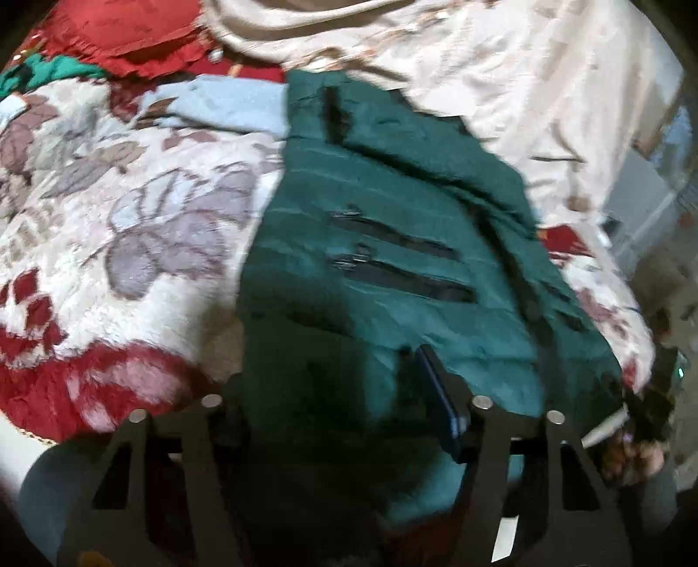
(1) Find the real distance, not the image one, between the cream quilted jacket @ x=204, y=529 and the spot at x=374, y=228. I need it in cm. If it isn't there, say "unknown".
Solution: unknown
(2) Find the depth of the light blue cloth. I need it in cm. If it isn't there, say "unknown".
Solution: Roughly 26.2 cm.
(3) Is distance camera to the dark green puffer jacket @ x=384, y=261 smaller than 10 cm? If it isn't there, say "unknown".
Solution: No
